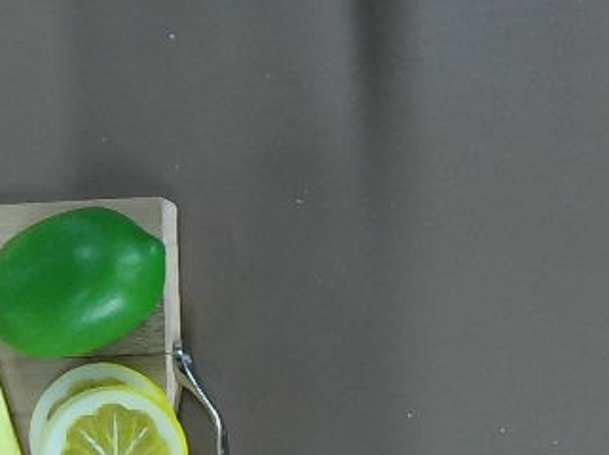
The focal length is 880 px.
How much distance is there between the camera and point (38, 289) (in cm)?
32.9

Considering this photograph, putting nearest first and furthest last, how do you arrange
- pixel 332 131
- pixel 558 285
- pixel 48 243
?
pixel 48 243
pixel 558 285
pixel 332 131

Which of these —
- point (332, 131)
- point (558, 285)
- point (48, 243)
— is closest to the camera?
point (48, 243)

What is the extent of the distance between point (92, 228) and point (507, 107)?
174mm

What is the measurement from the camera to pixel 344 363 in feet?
1.204

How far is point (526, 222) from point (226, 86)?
0.465 feet

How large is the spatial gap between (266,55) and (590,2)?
14.0cm

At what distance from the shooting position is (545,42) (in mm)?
368

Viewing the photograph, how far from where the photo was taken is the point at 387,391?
14.26 inches

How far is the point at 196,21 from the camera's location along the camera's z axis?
397mm

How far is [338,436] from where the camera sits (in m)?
0.364

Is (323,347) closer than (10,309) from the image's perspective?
No

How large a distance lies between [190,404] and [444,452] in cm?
10.8

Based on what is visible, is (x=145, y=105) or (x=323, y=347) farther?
(x=145, y=105)

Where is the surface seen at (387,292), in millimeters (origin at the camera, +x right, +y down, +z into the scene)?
(35, 28, 367)

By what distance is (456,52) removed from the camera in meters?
0.375

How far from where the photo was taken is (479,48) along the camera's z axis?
373 mm

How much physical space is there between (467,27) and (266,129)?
9.7 cm

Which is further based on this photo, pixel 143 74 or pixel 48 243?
pixel 143 74

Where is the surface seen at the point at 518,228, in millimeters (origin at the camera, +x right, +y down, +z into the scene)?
(90, 0, 361)

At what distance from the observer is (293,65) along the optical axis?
38.7 centimetres

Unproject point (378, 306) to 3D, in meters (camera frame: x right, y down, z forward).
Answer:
(0.031, 0.033, 0.367)

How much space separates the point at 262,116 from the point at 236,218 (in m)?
0.046
